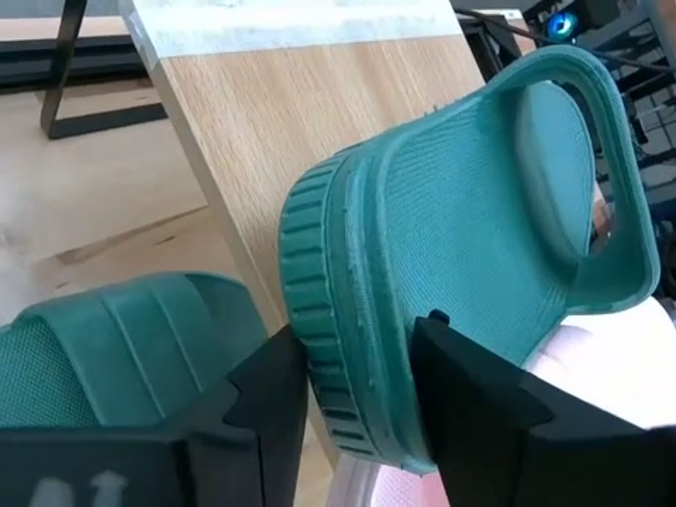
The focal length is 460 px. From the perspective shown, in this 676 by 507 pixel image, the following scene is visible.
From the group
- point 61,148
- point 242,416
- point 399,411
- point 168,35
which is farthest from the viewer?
point 61,148

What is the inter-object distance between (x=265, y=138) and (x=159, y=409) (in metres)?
0.13

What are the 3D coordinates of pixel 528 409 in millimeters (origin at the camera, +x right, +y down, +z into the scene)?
(27, 22, 65)

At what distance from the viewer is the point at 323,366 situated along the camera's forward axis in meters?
0.09

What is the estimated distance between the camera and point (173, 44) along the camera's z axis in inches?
5.91

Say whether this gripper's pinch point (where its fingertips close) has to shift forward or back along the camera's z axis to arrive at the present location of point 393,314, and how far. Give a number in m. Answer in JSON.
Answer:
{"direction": "back", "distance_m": 0.021}

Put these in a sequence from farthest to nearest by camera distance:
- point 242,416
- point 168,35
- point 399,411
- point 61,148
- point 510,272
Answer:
point 61,148 > point 510,272 > point 168,35 > point 399,411 > point 242,416

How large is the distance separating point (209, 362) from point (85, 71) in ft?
0.61

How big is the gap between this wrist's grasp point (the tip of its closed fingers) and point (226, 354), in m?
0.15

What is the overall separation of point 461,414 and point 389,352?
17 millimetres

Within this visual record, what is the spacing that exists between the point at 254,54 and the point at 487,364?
0.14 metres

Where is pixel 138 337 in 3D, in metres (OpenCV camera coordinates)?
(-0.092, 0.039, 0.206)

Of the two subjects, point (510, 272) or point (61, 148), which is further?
point (61, 148)

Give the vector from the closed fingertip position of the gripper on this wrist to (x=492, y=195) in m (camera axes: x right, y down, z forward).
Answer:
(0.051, -0.041, 0.059)

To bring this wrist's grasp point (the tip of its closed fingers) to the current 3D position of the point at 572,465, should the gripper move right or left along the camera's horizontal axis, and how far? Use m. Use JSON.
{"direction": "right", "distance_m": 0.021}

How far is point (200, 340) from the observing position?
0.23 metres

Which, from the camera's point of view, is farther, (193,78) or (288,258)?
(193,78)

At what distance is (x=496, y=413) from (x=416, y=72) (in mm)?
205

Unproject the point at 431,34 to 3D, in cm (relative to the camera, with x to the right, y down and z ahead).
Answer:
(5.1, -12.1, 25.5)

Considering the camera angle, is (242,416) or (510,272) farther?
(510,272)

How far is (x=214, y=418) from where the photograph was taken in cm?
6.0

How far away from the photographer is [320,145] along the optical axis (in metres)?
0.18

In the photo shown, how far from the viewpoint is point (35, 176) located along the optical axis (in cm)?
24.5

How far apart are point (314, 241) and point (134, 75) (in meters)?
0.26

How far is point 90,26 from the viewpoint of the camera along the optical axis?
27.3 cm

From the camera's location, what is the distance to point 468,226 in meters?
0.16

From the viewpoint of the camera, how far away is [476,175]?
0.16 m
